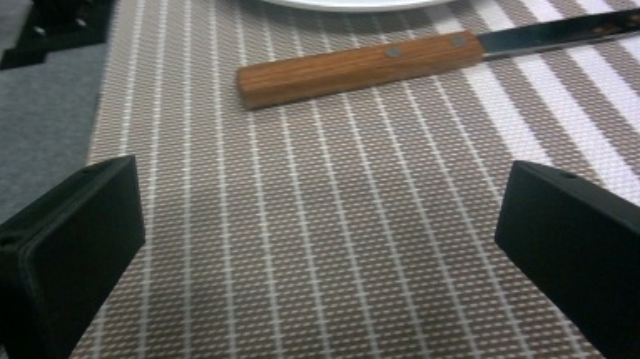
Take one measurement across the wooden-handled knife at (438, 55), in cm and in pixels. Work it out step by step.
True size ≈ 1.5 cm
Opposite edges: (435, 35), (442, 72)
Apparent size = sqrt((442 - 435)^2 + (72 - 35)^2) = 38 px
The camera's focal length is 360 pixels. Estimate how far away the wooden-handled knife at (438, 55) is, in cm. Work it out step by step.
Distance = focal length * true size / apparent size = 360 * 1.5 / 38 = 14.2 cm
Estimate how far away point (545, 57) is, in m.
0.149
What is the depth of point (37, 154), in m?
1.026
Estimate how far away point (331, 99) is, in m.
0.146
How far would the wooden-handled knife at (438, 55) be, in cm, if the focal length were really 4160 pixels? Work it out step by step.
Distance = focal length * true size / apparent size = 4160 * 1.5 / 38 = 164.2 cm
